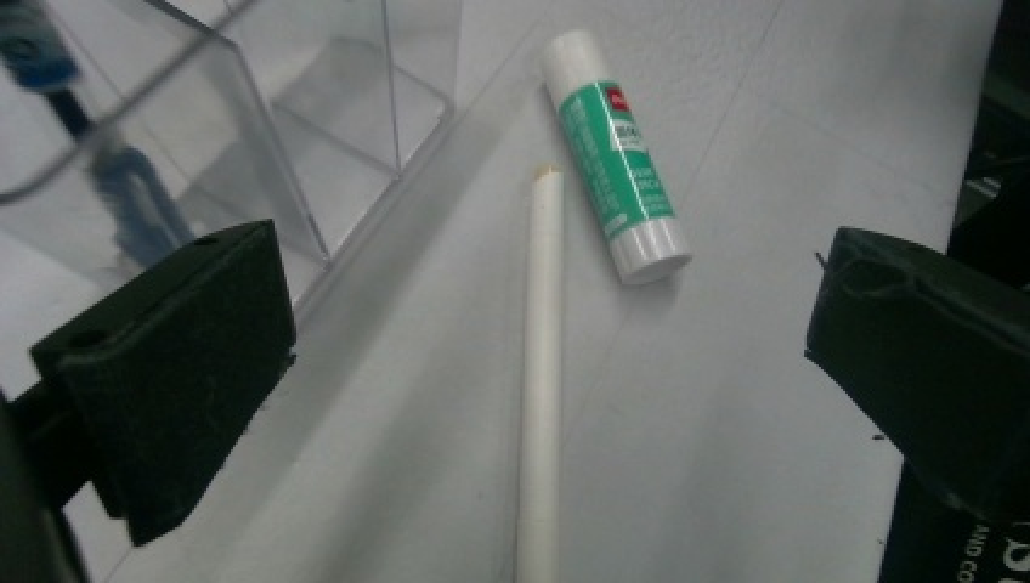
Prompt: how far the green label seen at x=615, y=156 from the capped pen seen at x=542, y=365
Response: Roughly 0.075 m.

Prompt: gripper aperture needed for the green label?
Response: Roughly 0.023 m.

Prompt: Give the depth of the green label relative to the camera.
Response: Roughly 0.180 m.

